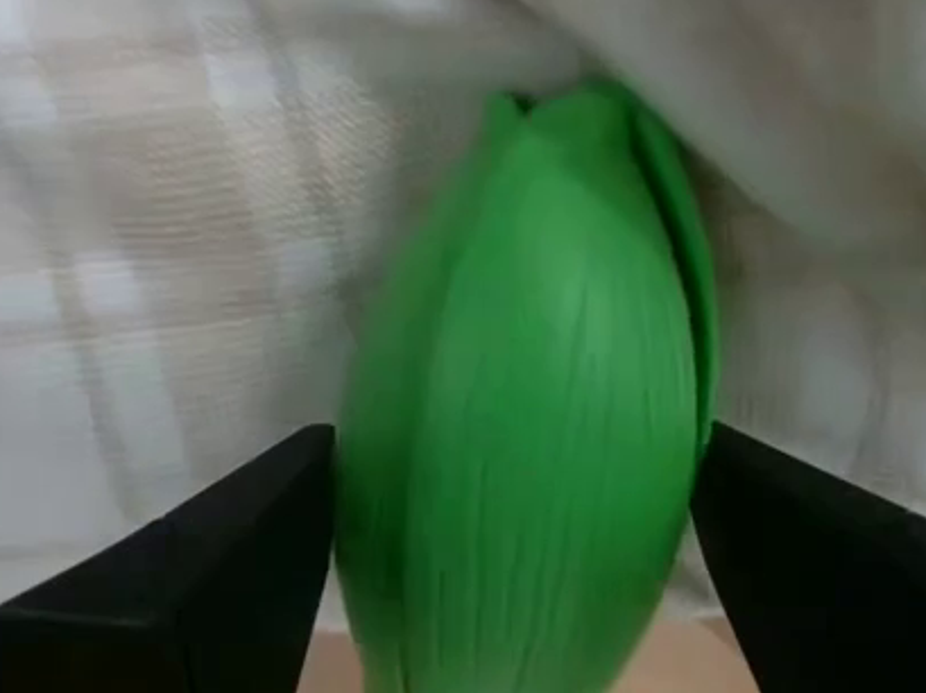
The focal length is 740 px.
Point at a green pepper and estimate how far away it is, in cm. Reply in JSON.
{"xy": [528, 417], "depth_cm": 7.8}
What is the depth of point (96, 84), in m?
0.09
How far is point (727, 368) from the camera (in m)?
0.11
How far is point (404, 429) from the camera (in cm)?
8.3
